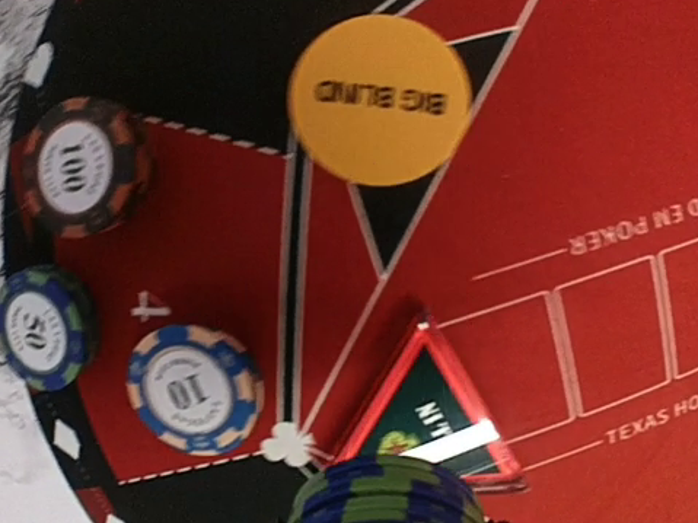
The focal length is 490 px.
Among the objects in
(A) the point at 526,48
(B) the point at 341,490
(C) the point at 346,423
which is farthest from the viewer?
(C) the point at 346,423

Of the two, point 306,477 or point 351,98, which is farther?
point 306,477

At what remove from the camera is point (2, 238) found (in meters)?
0.15

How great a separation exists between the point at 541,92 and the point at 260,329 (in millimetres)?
108

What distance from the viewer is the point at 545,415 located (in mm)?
143

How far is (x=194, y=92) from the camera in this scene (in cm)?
13.6

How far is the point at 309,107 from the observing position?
0.432ft

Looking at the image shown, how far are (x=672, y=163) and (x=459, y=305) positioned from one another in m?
0.08

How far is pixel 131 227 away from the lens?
0.14 meters

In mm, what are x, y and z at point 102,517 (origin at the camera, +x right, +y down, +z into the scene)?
(-101, 100, 163)

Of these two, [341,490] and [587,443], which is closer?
[341,490]

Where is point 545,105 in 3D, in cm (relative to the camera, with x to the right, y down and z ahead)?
(5.6, -4.6, 12.9)

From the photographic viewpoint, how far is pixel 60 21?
0.14 metres

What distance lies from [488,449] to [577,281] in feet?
0.19

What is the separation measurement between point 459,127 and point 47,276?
0.13m

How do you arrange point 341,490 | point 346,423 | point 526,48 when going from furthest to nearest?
point 346,423
point 526,48
point 341,490

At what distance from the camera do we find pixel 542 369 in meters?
0.14

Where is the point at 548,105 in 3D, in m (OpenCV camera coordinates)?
(0.057, -0.046, 0.129)

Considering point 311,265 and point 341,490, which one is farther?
point 311,265

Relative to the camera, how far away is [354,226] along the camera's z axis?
0.454 ft

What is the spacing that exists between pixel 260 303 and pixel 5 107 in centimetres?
12.0

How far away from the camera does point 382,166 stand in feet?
0.44

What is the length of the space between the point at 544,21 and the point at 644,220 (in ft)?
0.22
